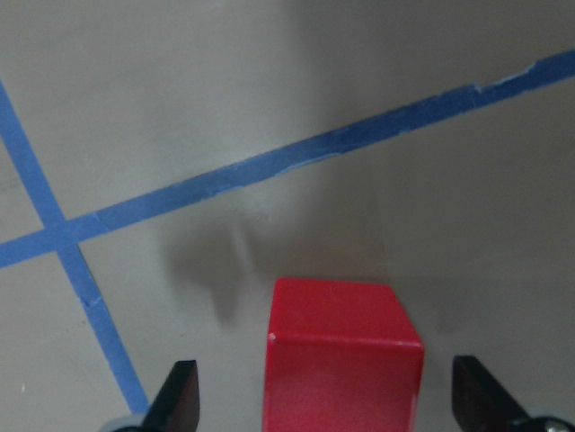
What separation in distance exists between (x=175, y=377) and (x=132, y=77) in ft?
0.362

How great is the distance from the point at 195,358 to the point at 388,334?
9.2cm

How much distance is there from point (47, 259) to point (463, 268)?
0.175m

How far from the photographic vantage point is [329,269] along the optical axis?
0.175 m

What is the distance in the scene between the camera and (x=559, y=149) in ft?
0.534

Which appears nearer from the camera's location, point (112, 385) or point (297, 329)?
point (297, 329)

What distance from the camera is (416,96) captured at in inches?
6.27

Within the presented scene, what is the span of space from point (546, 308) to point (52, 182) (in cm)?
21.2

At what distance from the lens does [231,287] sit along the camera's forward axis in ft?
0.582

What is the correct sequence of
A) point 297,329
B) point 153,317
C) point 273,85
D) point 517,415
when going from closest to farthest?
point 517,415, point 297,329, point 273,85, point 153,317

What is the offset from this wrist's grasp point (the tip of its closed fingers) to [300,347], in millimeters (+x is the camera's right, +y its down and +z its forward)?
(-9, -17, -30)

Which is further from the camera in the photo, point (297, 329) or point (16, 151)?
point (16, 151)

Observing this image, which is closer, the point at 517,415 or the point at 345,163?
the point at 517,415

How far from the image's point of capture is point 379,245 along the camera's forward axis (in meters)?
0.173

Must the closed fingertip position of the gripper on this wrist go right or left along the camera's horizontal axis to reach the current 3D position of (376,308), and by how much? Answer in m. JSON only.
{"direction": "right", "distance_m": 0.020}

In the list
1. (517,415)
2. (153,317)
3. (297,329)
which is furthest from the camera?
(153,317)

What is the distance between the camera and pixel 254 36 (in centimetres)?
15.6

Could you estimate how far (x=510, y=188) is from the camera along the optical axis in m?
0.166

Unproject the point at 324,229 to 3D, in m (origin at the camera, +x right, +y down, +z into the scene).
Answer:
(0.014, 0.005, 0.172)

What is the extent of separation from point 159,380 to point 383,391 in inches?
4.16

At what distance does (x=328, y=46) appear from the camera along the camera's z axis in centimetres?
15.6

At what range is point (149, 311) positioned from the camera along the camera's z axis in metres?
0.180

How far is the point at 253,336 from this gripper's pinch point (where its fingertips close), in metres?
0.036

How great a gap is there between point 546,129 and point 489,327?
0.278 feet

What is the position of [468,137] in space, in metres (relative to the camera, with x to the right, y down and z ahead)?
(0.070, -0.031, 0.162)

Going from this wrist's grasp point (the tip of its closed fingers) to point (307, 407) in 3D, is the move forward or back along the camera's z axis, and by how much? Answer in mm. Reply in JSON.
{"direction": "back", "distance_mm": 26}

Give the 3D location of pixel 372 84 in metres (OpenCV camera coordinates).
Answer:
(0.031, -0.051, 0.159)
